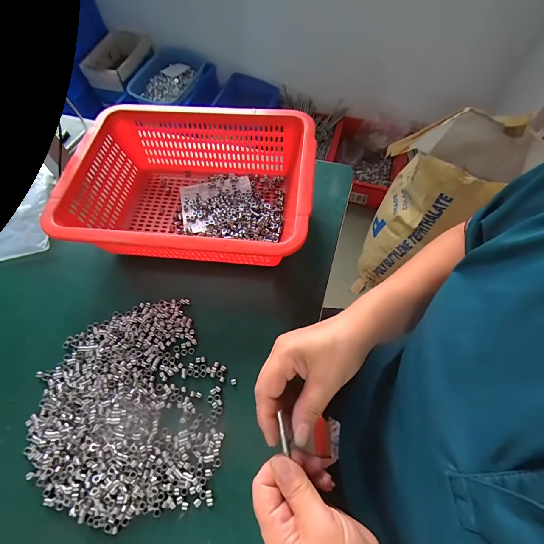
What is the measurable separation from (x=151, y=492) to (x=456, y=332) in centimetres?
31.4

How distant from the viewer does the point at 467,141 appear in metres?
0.927

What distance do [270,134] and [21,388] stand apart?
0.452 meters

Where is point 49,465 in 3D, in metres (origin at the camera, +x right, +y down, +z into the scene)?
(-0.228, 0.198, 0.316)

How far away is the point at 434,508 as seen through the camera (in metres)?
0.190

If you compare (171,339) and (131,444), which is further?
(171,339)

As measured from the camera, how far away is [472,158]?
40.67 inches

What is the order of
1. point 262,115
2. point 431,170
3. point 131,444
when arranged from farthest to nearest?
point 431,170 → point 262,115 → point 131,444

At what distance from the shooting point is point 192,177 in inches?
19.69

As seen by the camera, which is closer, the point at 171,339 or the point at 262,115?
the point at 171,339

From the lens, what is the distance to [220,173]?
1.628 feet

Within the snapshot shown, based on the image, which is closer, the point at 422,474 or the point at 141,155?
the point at 422,474

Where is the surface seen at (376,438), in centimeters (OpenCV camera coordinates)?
(9.9, 15.8, 29.4)

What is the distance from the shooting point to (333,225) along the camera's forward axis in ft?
1.478

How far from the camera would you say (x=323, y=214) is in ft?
1.497

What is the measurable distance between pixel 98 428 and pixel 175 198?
323 millimetres

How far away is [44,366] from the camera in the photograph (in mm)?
372

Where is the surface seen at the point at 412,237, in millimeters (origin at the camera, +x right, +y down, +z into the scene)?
(451, -111, 993)

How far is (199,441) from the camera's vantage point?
1.066ft

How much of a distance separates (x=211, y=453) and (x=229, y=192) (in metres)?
0.349

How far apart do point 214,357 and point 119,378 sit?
0.109 metres

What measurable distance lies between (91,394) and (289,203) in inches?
13.44

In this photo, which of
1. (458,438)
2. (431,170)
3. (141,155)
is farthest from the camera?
(431,170)
